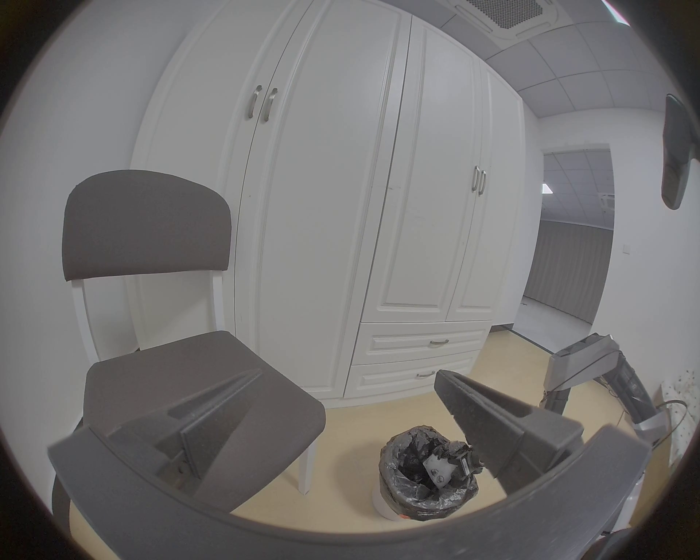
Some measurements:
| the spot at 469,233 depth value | 0.66 metres |
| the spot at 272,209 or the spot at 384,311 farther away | the spot at 384,311 |
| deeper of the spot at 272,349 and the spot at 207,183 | the spot at 272,349 |
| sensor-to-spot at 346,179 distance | 0.49 metres |
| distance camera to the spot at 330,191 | 0.49 metres |
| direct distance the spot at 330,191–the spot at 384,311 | 0.42 metres |
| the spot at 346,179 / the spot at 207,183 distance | 0.38 metres |
